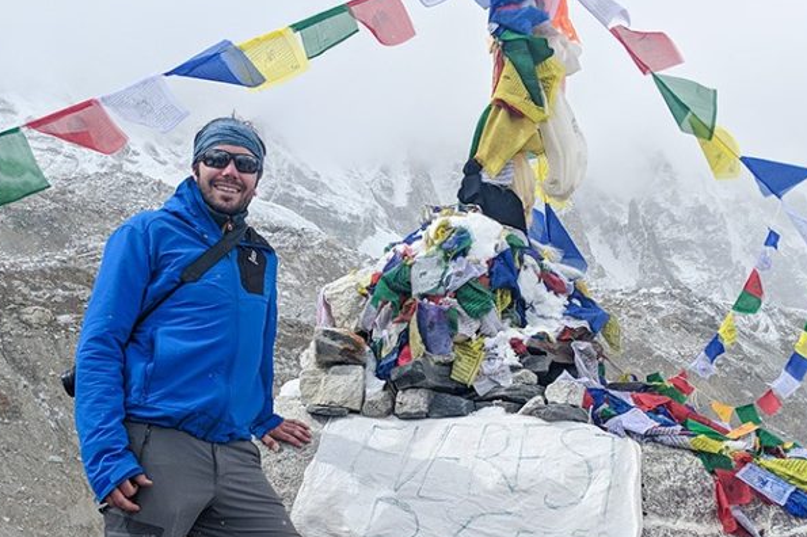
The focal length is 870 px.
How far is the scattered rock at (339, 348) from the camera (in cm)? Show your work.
Endpoints: (312, 347), (366, 347)
Real span ≈ 33.9 cm
Apparent span = 366 - 312 = 54 px
Depth = focal length × real span / apparent span = 870 × 33.9 / 54 = 546.2 cm
